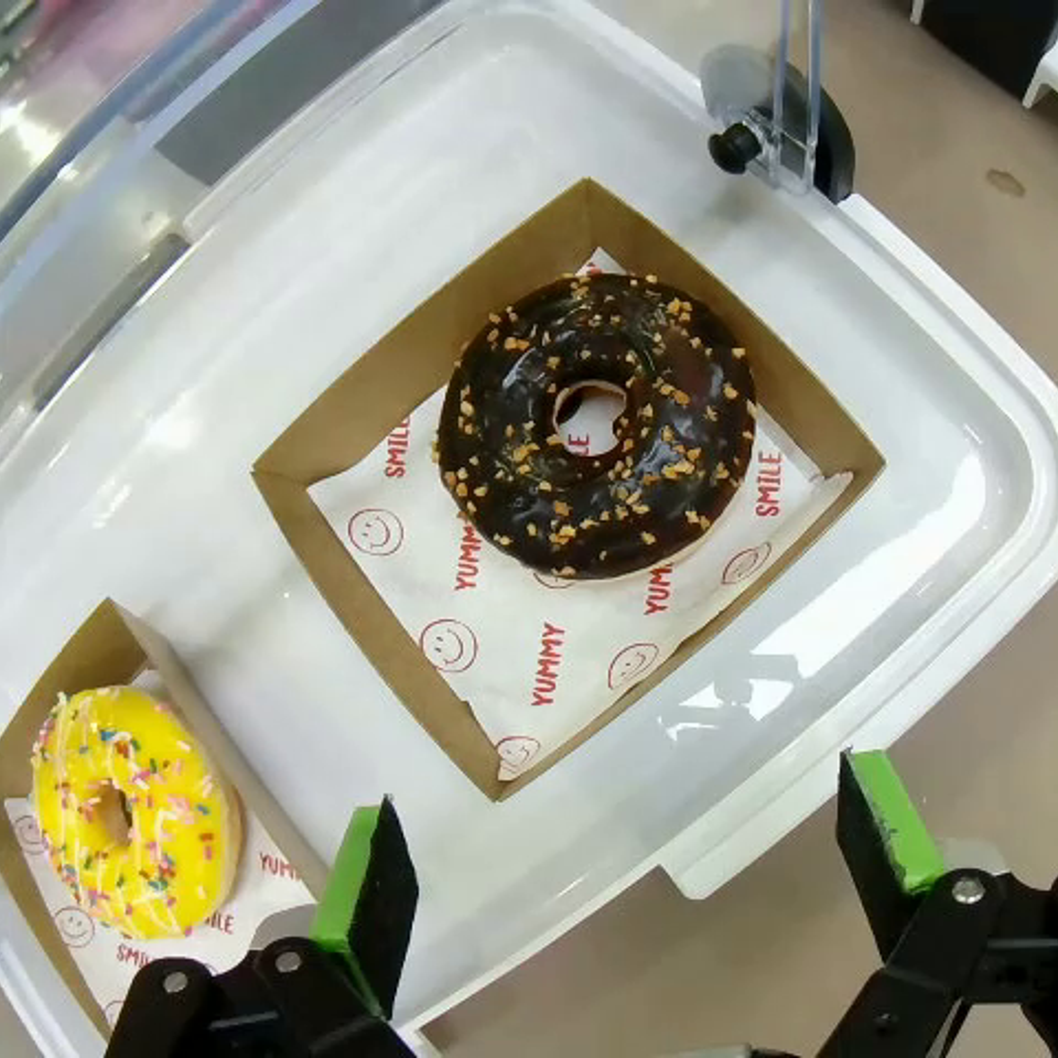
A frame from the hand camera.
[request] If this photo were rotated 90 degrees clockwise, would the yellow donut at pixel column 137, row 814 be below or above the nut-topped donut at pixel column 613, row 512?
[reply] above
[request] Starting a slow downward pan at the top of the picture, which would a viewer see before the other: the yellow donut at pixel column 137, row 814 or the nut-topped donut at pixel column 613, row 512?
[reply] the nut-topped donut
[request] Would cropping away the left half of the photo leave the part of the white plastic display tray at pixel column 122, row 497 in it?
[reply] no
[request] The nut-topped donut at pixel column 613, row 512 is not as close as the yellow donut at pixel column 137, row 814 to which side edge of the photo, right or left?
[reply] left
